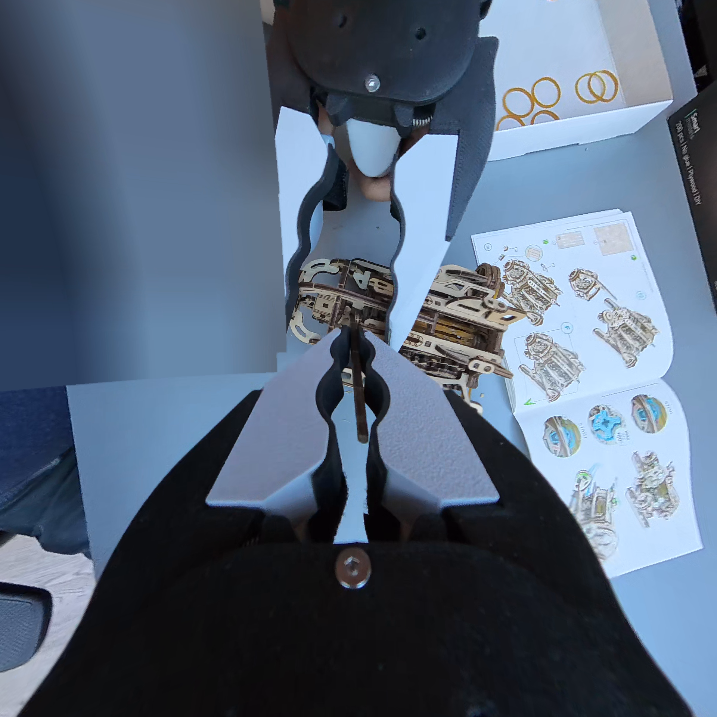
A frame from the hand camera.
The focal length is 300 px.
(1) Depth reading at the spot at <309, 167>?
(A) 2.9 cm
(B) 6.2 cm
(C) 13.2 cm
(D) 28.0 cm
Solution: (C) 13.2 cm
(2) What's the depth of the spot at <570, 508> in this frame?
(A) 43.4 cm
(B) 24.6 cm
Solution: (B) 24.6 cm
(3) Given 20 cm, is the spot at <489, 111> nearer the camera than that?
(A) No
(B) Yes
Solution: (B) Yes
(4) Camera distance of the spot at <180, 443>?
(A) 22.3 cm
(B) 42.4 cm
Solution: (A) 22.3 cm
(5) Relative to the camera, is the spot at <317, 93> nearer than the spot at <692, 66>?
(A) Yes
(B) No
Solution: (A) Yes
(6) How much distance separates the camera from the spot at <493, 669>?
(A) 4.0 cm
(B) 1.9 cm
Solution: (A) 4.0 cm
